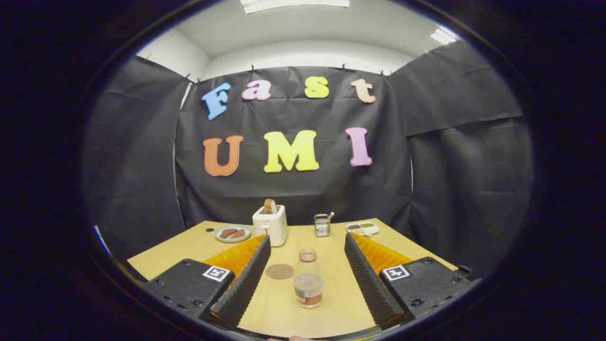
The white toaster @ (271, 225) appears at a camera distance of 59 cm.
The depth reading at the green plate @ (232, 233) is 67 cm.
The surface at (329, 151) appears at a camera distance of 98 cm.
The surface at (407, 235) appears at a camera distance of 101 cm.
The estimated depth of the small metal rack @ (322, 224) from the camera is 72 cm.
